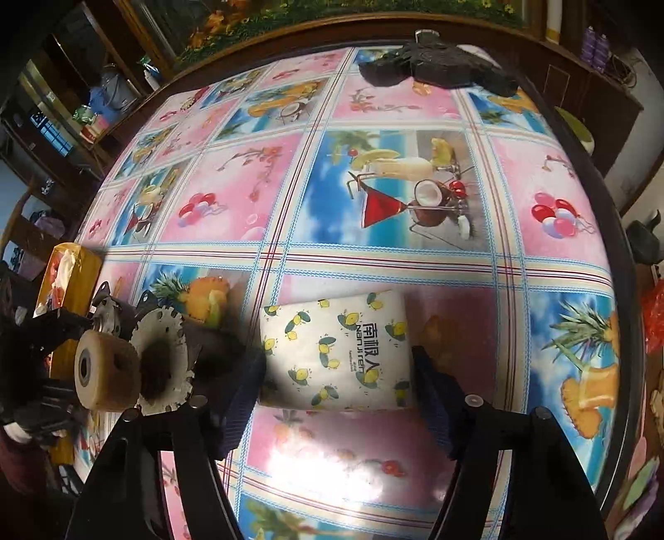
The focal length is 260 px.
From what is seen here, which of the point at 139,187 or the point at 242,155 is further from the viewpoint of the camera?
the point at 139,187

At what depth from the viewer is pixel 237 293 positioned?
15.0 centimetres

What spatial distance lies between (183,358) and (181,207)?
0.17 metres

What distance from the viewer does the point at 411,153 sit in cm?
16.7

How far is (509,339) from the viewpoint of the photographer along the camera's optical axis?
10.7 centimetres

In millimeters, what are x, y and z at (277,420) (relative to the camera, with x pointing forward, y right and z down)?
(117, -30, 70)

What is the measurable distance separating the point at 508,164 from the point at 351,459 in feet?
0.72

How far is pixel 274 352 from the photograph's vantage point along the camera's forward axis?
11.0 cm

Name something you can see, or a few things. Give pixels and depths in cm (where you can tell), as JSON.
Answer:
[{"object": "roller", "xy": [106, 372]}, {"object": "lemon-print tissue pack", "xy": [338, 351], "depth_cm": 10.5}]

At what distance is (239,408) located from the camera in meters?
0.08

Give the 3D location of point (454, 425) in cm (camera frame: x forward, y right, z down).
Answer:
(6.5, 3.7, 4.4)

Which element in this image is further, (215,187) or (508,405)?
(215,187)

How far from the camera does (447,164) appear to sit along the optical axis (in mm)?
157

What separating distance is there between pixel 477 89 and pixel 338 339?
0.30 metres

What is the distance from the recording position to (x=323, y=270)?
144 millimetres

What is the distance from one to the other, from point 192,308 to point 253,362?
0.09 m

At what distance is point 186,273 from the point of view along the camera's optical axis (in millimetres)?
167

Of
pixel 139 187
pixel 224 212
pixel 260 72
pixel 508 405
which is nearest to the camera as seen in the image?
pixel 508 405
